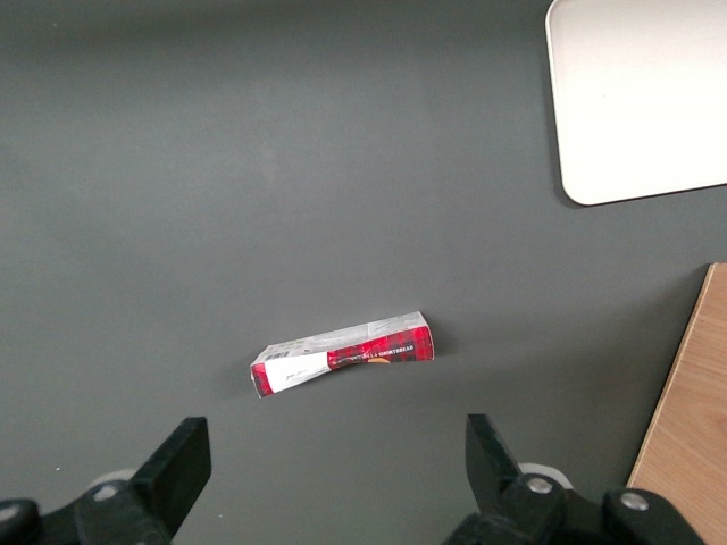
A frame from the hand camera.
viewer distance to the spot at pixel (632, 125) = 22.4 inches
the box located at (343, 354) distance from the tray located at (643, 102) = 19.7 inches
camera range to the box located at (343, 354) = 19.4 inches
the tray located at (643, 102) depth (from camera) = 22.2 inches
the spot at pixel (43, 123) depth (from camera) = 22.5 inches
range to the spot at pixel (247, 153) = 22.6 inches
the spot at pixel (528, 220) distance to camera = 23.0 inches
